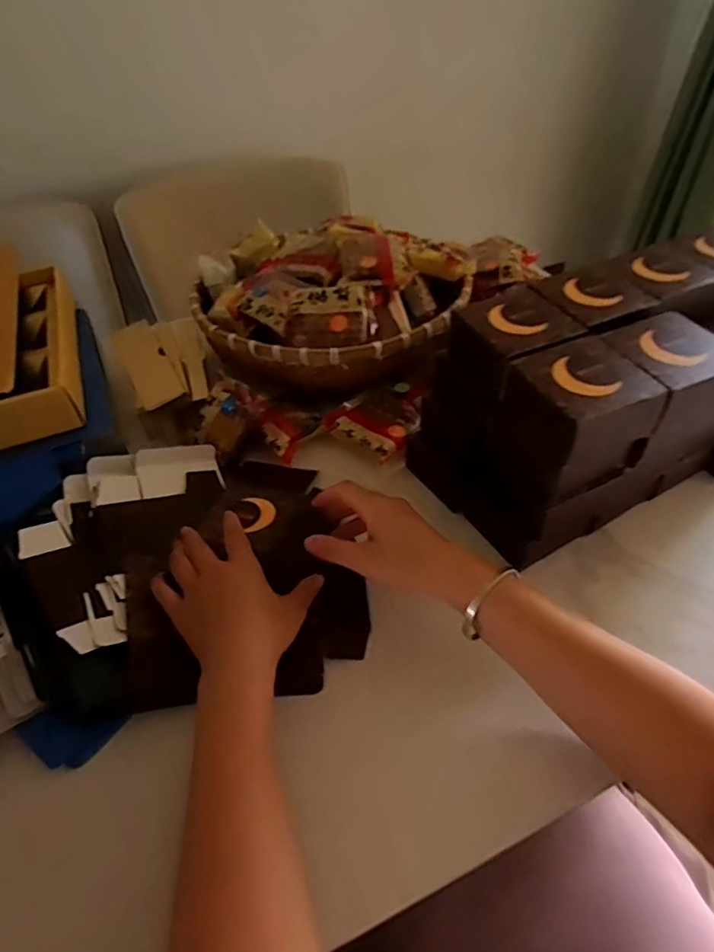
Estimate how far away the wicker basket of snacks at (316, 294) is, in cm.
72.2
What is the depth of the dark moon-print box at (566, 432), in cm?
46.7
